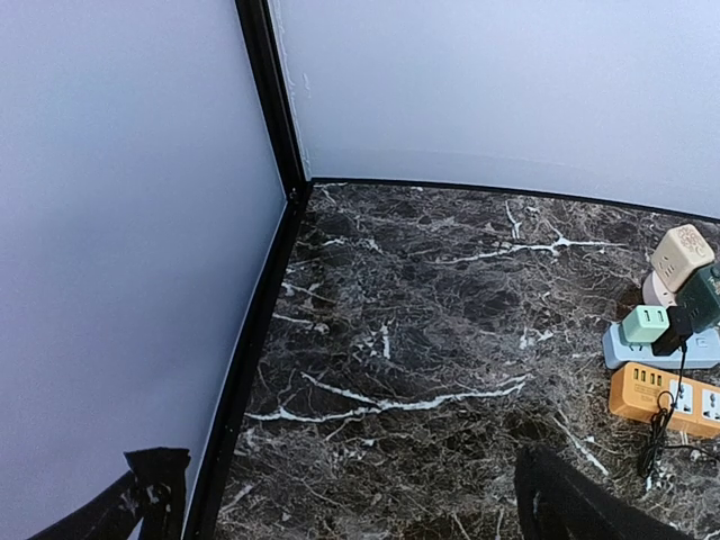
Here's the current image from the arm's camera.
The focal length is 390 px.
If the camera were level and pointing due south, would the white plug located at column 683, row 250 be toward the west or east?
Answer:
west
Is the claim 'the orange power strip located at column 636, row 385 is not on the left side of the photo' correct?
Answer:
yes
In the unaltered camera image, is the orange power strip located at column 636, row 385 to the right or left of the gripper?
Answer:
right
